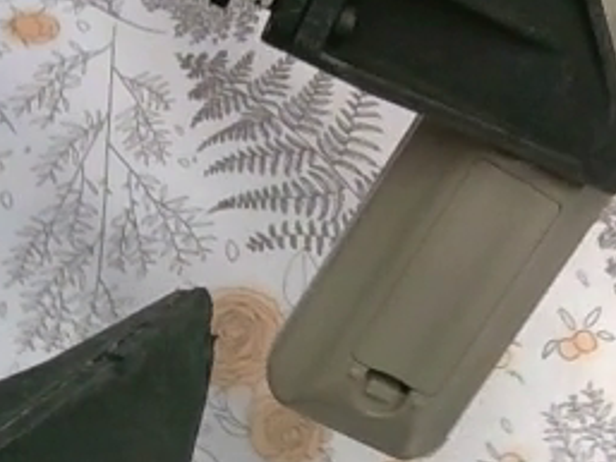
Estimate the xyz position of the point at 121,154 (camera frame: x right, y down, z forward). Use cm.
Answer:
(-7.4, -3.2, 40.2)

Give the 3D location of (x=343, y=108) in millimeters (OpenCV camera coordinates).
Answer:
(17, -54, 415)

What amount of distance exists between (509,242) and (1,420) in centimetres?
13.3

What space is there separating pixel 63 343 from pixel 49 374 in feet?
0.846

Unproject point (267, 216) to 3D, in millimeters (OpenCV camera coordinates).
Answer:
(-15, -6, 388)

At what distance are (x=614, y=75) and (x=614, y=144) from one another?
0.016 meters

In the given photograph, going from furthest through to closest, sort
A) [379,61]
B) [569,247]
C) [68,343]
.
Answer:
1. [68,343]
2. [569,247]
3. [379,61]

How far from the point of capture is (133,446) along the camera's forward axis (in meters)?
0.123

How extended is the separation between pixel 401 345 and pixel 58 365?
0.372 feet

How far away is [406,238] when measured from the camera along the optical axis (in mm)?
210

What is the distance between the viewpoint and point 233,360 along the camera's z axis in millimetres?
358

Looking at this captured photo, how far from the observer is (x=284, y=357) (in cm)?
22.8

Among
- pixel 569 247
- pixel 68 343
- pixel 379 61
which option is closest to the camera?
pixel 379 61

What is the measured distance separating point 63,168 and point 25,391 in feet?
0.990

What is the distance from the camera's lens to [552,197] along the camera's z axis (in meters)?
0.205

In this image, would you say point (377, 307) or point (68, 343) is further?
point (68, 343)

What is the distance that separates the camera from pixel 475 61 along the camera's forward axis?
185mm

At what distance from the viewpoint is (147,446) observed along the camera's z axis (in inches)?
5.01

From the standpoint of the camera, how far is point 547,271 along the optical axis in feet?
0.699

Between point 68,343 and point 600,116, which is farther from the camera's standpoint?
point 68,343

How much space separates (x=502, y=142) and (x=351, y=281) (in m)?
0.050

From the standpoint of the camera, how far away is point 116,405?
11.7 centimetres
